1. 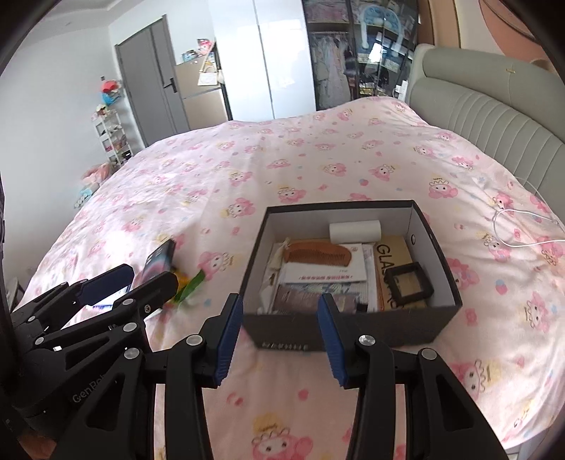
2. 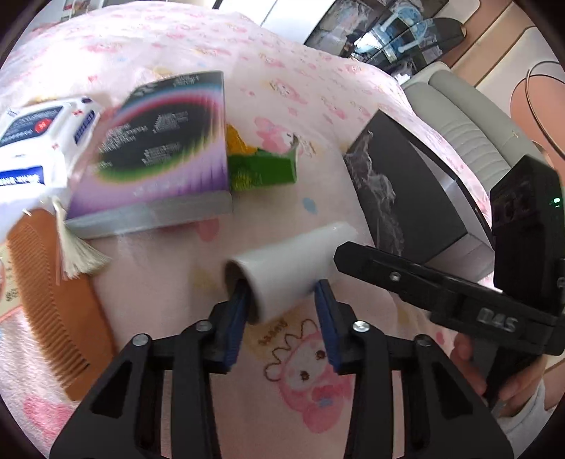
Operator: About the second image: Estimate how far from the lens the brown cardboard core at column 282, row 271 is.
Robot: 11.9 centimetres
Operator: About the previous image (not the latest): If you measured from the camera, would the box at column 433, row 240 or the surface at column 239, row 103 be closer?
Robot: the box at column 433, row 240
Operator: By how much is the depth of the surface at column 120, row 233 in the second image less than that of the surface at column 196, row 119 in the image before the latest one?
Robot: 177.0 centimetres
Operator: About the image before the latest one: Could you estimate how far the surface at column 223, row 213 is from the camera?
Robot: 58.1 centimetres
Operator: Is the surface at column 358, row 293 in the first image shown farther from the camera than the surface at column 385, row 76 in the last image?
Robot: no
